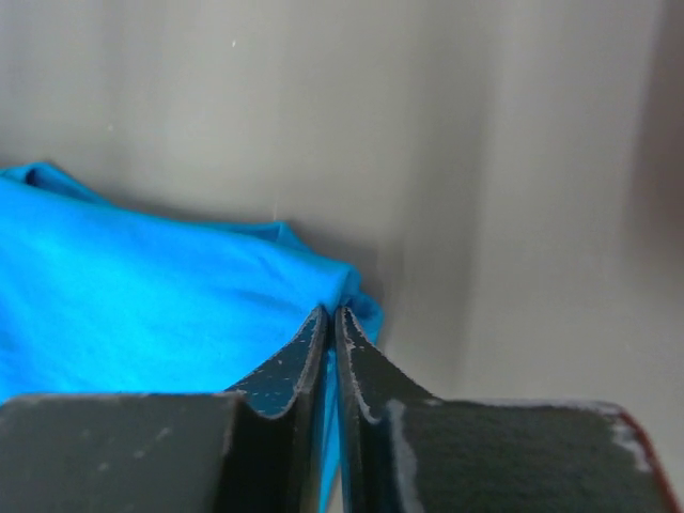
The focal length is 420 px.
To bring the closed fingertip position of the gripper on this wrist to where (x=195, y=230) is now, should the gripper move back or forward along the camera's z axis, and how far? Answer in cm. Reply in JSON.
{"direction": "forward", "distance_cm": 2.6}

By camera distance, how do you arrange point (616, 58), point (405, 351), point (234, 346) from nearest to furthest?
point (616, 58)
point (405, 351)
point (234, 346)

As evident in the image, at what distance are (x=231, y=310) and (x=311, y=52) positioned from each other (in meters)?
0.11

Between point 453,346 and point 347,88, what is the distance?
0.334 feet

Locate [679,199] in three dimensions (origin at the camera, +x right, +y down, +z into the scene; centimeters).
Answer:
(9.9, -1.8, 12.2)

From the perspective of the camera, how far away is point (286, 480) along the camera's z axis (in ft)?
0.17

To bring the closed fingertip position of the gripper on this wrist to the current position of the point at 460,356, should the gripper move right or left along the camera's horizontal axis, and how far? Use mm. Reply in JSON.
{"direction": "right", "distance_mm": 47}

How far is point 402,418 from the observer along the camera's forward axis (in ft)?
0.11

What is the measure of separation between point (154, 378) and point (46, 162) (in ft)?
0.41

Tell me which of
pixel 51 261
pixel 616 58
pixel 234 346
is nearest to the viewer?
pixel 616 58

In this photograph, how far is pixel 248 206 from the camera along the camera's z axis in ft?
0.57

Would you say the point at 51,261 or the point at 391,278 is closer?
the point at 391,278

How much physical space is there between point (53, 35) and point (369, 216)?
180 mm

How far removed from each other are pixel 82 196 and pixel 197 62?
89 millimetres

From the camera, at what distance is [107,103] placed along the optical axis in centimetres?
19.3

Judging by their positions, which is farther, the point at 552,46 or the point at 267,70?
the point at 267,70

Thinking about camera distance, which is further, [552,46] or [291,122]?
[291,122]

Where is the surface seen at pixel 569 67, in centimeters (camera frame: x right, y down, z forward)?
(7.0, -5.9, 12.7)

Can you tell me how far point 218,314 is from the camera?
0.584 feet

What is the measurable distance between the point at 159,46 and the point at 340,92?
0.09 meters

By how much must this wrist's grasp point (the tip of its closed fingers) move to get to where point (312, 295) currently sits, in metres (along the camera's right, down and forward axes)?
(-0.007, -0.007, 0.008)

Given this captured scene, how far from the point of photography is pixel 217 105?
0.17 meters

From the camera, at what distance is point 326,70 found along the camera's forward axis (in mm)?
154

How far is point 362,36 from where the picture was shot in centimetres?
14.8

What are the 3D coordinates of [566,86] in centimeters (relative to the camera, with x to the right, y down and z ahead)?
(7.0, -5.4, 12.8)

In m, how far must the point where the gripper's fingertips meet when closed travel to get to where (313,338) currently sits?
0.04

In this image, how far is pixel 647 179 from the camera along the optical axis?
12.4 cm
